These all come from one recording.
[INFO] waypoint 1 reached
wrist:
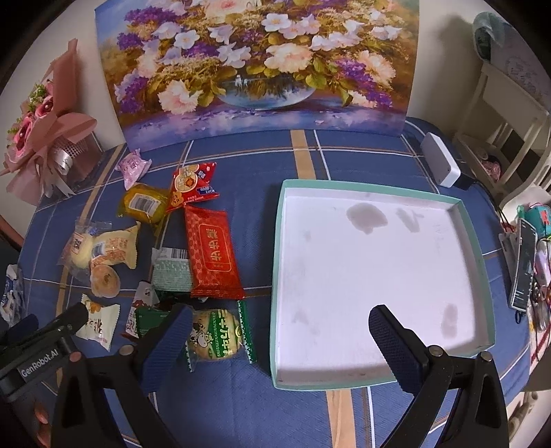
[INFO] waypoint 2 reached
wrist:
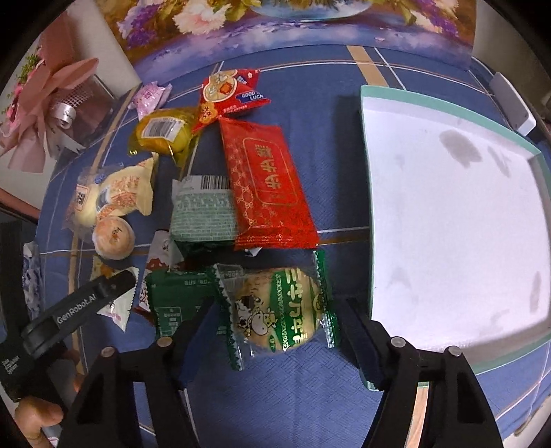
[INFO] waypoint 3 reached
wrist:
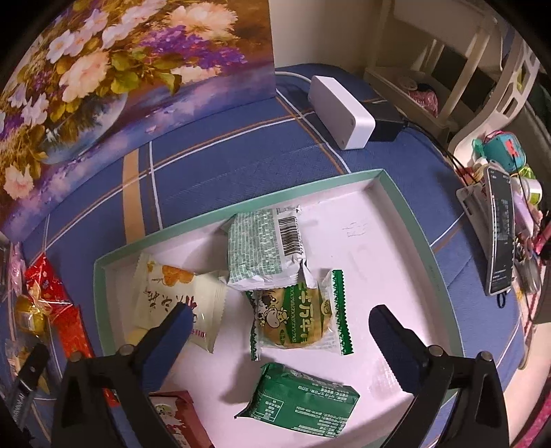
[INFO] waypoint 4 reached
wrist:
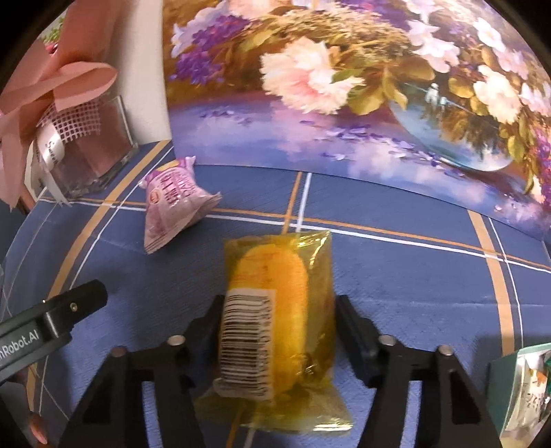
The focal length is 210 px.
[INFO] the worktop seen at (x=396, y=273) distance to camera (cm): 13.4
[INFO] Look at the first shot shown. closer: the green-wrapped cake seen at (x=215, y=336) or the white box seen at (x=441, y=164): green-wrapped cake
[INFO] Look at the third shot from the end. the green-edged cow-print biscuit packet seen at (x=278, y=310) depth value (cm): 10.8
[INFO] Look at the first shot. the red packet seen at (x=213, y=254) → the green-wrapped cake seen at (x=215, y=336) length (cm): 8.9
